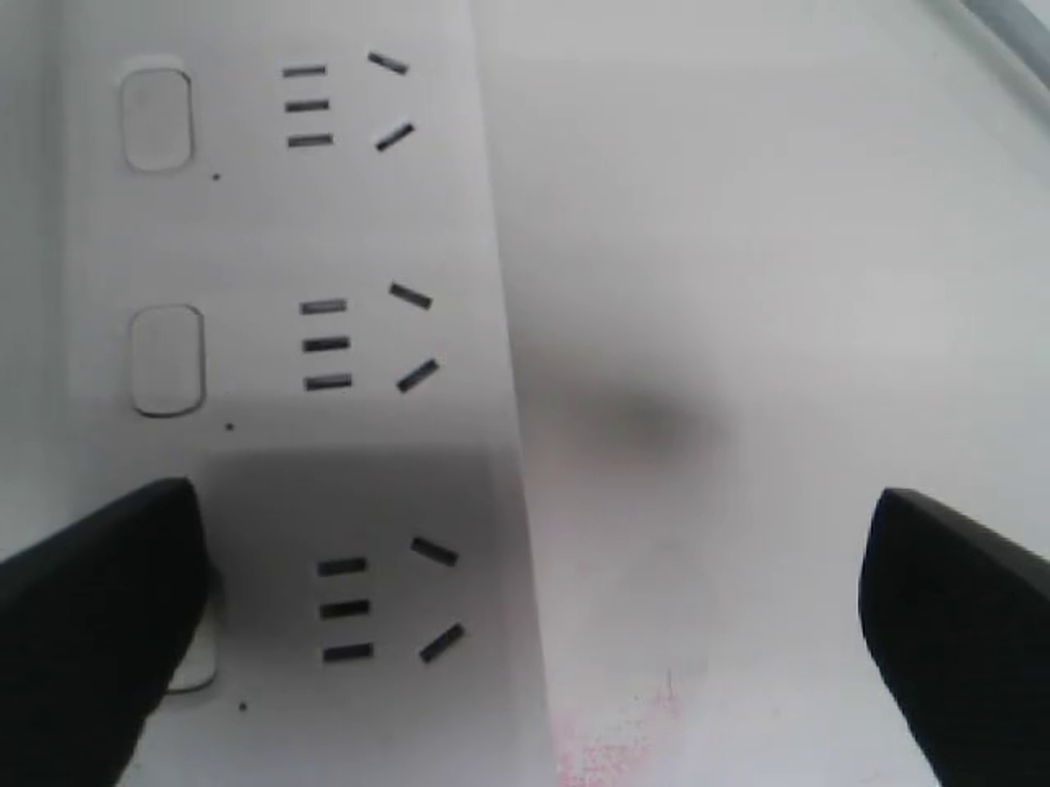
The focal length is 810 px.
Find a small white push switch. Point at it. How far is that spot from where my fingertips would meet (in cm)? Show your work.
Where the fingertips would meet: pixel (533, 588), depth ≈ 12.0 cm
Small white push switch: pixel (155, 97), depth ≈ 13.0 cm
Ahead = object depth − fingertip depth = 13.0 − 12.0 = 1.0 cm
Right of the fingertips ≈ -6.0 cm
Down from the fingertips ≈ -7.6 cm
Total distance = √(ahead² + right² + down²) = √(1.0² + (-6.0)² + (-7.6)²) = 9.7 cm
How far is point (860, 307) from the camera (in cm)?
16.3
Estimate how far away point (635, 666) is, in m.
0.152
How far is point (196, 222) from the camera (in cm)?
12.7
